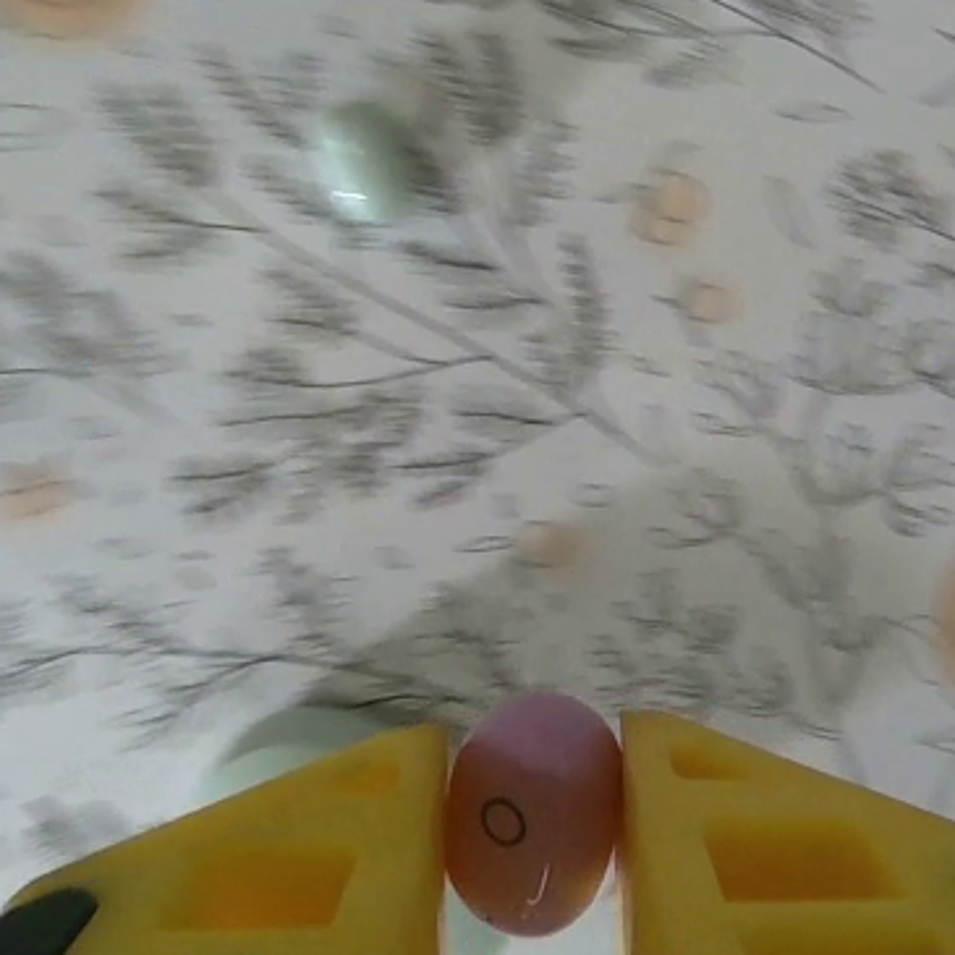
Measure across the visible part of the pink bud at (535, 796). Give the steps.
Physical span ≈ 1.9 cm
Edges: (535, 692), (535, 935)
Apparent span = 935 − 692 = 243 px
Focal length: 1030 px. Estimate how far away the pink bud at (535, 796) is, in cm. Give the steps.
Distance from the camera = focal length × physical span / apparent span = 1030 × 1.9 / 243 = 8.1 cm
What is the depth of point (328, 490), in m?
0.192
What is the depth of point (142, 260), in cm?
18.9
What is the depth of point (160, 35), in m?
0.186
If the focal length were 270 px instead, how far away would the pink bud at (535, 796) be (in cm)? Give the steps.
Distance from the camera = focal length × physical span / apparent span = 270 × 1.9 / 243 = 2.1 cm
